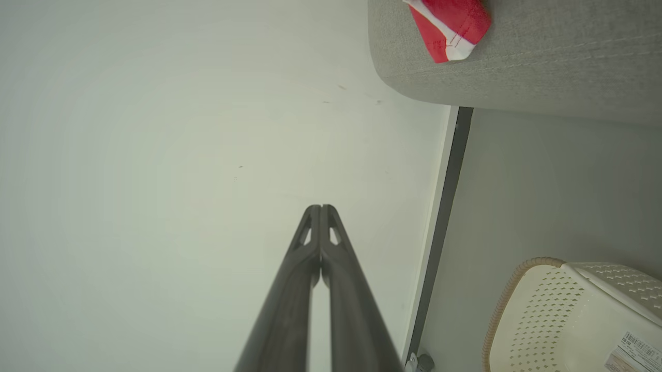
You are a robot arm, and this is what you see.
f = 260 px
Distance of the seat at (542, 67) from the lens? [centimetres] Format: JSON
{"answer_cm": 15.3}
